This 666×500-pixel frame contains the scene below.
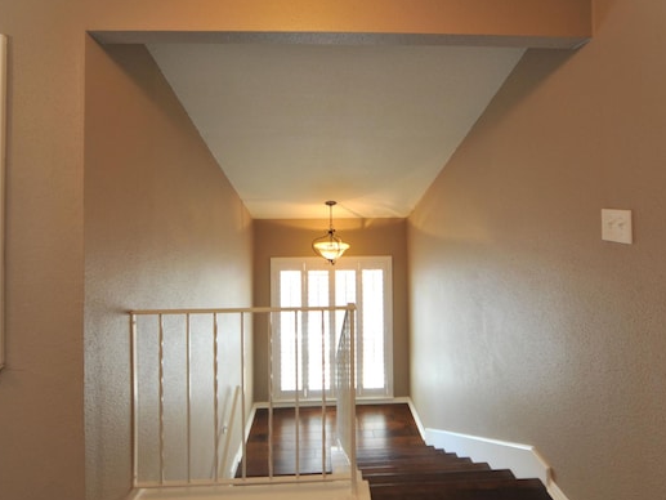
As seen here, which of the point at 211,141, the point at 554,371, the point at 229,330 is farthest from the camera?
the point at 229,330

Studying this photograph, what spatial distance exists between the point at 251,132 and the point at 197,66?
2.37 feet

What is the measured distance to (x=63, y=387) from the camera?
1.31m

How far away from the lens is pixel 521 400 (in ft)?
6.56

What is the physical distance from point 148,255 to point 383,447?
3.62m

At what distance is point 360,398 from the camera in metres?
5.28

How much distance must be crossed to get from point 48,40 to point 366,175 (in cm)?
261

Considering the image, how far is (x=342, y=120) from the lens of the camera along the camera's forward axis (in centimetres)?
246

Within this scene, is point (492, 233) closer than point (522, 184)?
No

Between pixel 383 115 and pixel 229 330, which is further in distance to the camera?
pixel 229 330

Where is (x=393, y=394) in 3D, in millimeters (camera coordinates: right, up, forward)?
(899, -2143, 5320)

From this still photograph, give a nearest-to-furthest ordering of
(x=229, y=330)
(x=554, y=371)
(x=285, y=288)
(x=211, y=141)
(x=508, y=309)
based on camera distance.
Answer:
1. (x=554, y=371)
2. (x=508, y=309)
3. (x=211, y=141)
4. (x=229, y=330)
5. (x=285, y=288)

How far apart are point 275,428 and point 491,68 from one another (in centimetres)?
459

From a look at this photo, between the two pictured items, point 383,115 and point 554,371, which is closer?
point 554,371

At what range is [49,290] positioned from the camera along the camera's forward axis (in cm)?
130

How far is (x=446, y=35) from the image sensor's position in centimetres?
140

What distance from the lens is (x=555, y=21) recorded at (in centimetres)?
139

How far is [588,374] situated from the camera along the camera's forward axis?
1477 mm

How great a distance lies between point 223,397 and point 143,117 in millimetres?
2555

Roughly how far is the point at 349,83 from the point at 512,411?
214cm

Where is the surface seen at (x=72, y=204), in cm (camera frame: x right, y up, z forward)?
(-95, 17, 130)

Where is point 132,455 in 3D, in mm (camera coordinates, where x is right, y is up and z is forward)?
(-899, -918, 1608)

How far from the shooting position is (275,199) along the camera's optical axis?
4262 mm
